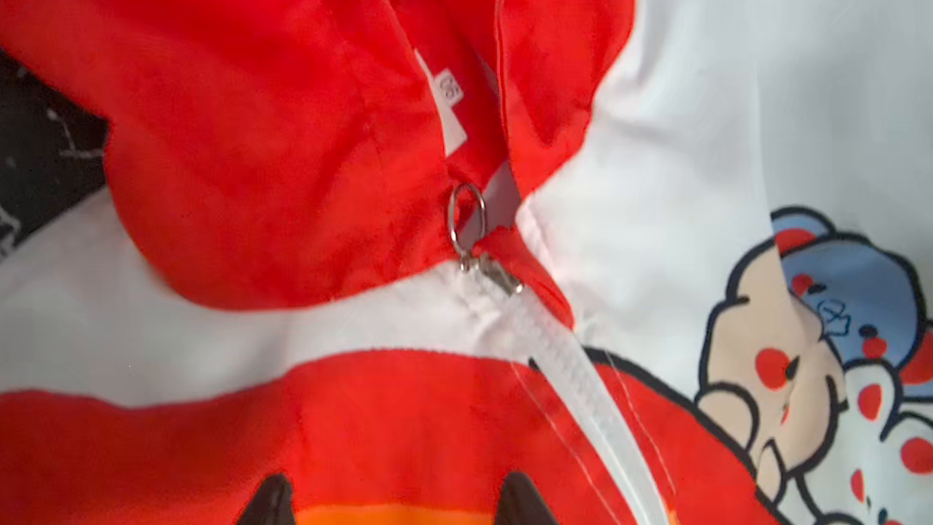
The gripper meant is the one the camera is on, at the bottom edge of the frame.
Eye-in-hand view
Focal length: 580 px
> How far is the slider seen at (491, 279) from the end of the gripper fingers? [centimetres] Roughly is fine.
approx. 7cm
